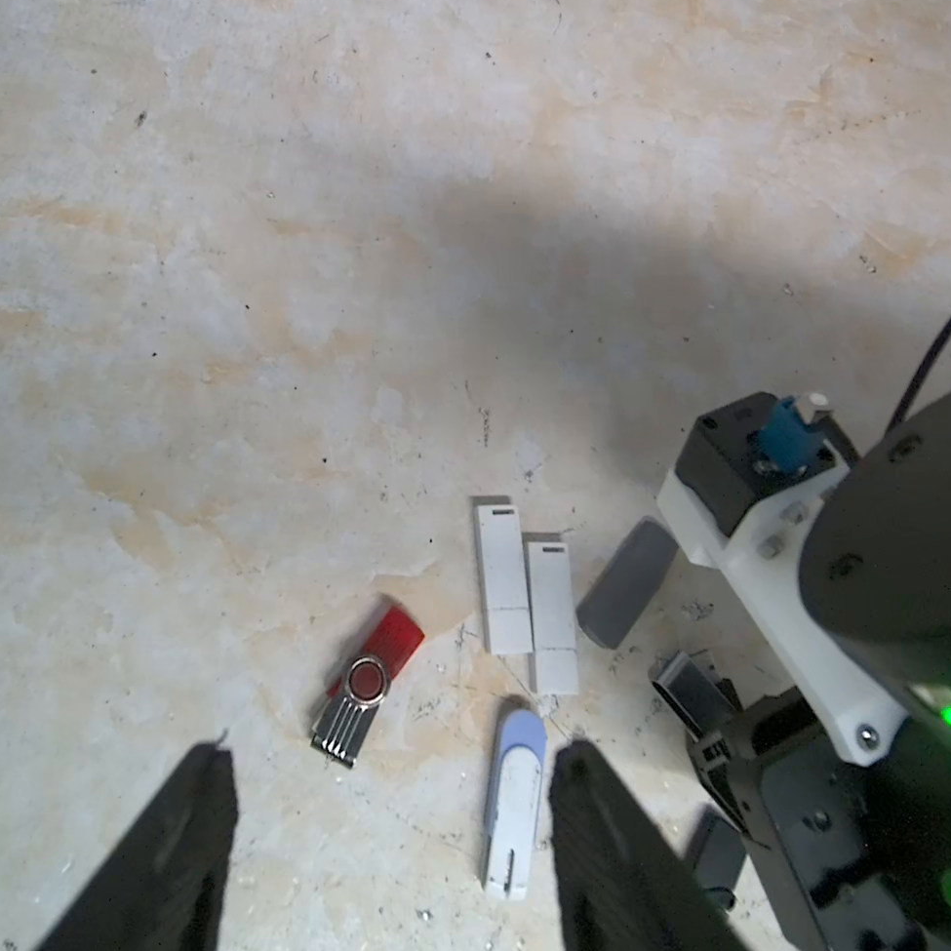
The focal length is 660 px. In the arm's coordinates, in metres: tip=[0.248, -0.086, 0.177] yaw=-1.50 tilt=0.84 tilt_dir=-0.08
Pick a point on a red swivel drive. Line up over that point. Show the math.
Red swivel drive: pixel (370, 686)
Going straight down, the gripper lands at: (339, 705)
Offset right in the picture ≈ 0.011 m
Offset up in the picture ≈ 0.006 m
Picture right, in the arm's axes = (cos(yaw), sin(yaw)) = (cos(-1.50), sin(-1.50)) = (0.071, -0.997)
Picture up, in the arm's axes = (-sin(yaw), cos(yaw)) = (0.997, 0.071)
Move = offset right · picture right + offset up · picture up = 0.011 · (0.071, -0.997) + 0.006 · (0.997, 0.071) = (0.007, -0.011) m
Goal = tip + move = (0.248, -0.086) + (0.007, -0.011) = (0.255, -0.097) m
Length of the move = √(0.007² + (-0.011)²) = 0.013 m
Lined up before the move (within 0.02 m)? 0.013 < 0.02, so yes
